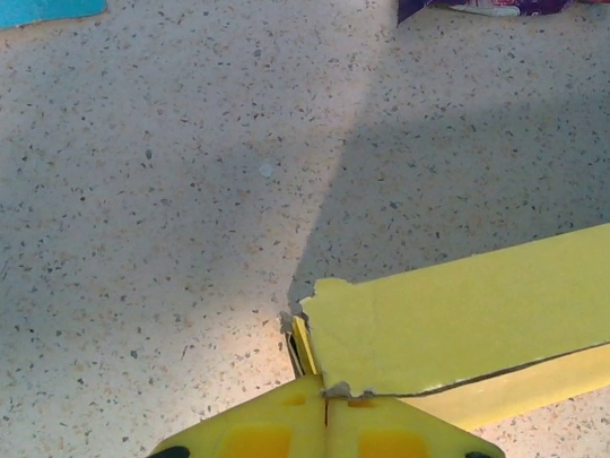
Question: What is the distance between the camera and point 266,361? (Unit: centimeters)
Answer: roughly 22.3 centimeters

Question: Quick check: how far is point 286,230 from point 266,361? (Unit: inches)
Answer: roughly 2.7 inches

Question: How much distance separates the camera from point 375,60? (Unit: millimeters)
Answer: roughly 261 millimeters

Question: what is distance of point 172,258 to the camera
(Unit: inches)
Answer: roughly 9.1 inches

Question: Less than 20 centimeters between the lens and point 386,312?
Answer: yes

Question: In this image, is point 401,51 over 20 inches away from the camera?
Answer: no

